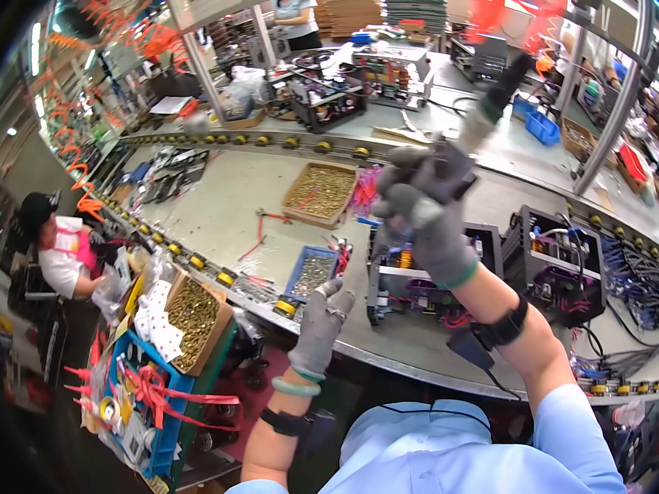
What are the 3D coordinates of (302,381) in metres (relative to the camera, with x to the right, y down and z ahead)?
(-0.041, 0.188, 0.316)

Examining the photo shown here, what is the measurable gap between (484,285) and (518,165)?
682 millimetres

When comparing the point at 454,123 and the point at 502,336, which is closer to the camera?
the point at 502,336

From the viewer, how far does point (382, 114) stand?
839mm

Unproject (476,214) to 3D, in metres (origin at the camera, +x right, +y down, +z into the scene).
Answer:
(0.372, -0.083, 0.561)

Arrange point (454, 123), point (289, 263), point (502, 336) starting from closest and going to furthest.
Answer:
point (502, 336), point (289, 263), point (454, 123)

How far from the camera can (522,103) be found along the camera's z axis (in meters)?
0.67

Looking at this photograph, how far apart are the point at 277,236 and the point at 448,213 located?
63.1 cm

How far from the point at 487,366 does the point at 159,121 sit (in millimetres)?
2122

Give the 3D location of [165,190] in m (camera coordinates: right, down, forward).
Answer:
(-0.814, -0.270, 1.028)

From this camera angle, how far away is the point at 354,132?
0.81m

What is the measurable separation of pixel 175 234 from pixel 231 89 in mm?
826

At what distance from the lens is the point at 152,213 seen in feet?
3.26

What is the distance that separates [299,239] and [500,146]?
30.08 inches

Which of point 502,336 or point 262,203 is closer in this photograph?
point 502,336

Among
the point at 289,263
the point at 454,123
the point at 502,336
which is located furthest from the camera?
the point at 454,123

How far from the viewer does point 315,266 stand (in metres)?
0.67

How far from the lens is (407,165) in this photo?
20.6 cm

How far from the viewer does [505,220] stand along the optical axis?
0.53m

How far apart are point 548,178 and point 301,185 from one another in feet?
2.76

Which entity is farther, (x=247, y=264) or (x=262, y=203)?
(x=262, y=203)

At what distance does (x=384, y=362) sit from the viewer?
45.5 centimetres

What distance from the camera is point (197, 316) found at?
1.837 ft
